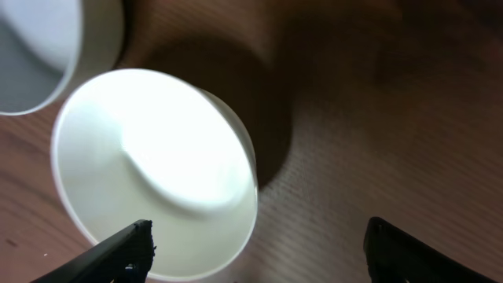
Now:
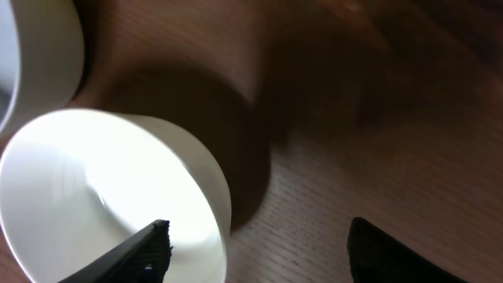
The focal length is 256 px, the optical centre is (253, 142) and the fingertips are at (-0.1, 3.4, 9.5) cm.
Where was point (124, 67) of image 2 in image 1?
[159, 39]
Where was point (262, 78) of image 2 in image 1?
[284, 47]
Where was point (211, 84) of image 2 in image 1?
[239, 53]
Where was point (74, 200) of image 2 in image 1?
[111, 165]
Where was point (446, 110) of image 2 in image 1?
[453, 74]
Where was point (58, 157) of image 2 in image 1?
[100, 121]
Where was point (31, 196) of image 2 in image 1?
[79, 157]
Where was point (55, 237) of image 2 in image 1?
[97, 195]
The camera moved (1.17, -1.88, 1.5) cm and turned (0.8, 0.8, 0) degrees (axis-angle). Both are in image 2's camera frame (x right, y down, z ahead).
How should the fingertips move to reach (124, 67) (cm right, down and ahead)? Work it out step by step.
Match in image 1: (159, 39)
Lens distortion: small
Corrected for the turn = (159, 39) rotated by (-0.8, -0.8, 0) degrees = (155, 43)
Shift in x = 155 - 124 = 31 px
Pixels from centre = 155 - 253 = -98 px
Depth = (focal length * move right - pixels from centre * move ahead) / shift = (256 * 1.17 - (-98) * 1.5) / 31 = (299.52 - (-147)) / 31 = 446.52 / 31 = 14.4 cm
Right of the camera = (x - centre x) * depth / focal length = (124 - 253) * 14.4 / 256 = -7.3 cm
Down from the camera = (y - centre y) * depth / focal length = (67 - 142) * 14.4 / 256 = -4.2 cm
Offset = (right, down, depth) - fingertips = (-7.3, -4.2, 14.4) - (-0.1, 3.4, 9.5) = (-7.2, -7.6, 4.9) cm
Would closing now pinch that exact spot? no
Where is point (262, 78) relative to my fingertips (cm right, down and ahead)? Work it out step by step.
Match in image 1: (284, 47)
Lens distortion: small
Corrected for the turn = (284, 47) rotated by (-0.8, -0.8, 0) degrees = (280, 51)
Shift in y = 51 - 78 = -27 px
Pixels from centre = 51 - 142 = -91 px
Depth = (focal length * move down - pixels from centre * move ahead) / shift = (256 * (-1.88) - (-91) * 1.5) / (-27) = (-481.28 - (-136.5)) / (-27) = -344.78 / (-27) = 12.8 cm
Right of the camera = (x - centre x) * depth / focal length = (262 - 253) * 12.8 / 256 = 0.5 cm
Down from the camera = (y - centre y) * depth / focal length = (78 - 142) * 12.8 / 256 = -3.2 cm
Offset = (right, down, depth) - fingertips = (0.5, -3.2, 12.8) - (-0.1, 3.4, 9.5) = (0.6, -6.6, 3.3) cm
Would closing now pinch that exact spot? no
